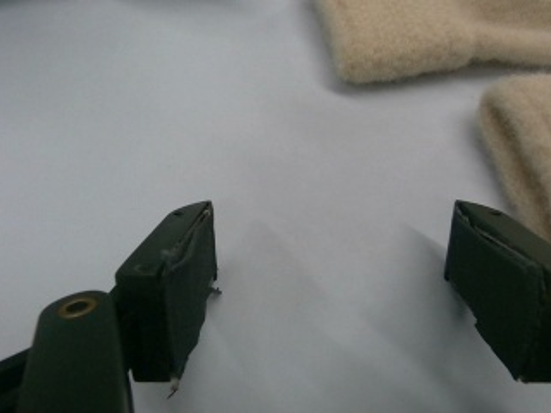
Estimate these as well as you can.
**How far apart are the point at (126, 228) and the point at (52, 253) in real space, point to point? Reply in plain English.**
The segment joining the point at (126, 228) and the point at (52, 253) has a length of 1 inch.

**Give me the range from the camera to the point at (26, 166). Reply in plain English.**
The depth of the point at (26, 166) is 5 inches.

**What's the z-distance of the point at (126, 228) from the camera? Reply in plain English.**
In this image, the depth of the point at (126, 228) is roughly 5 inches.

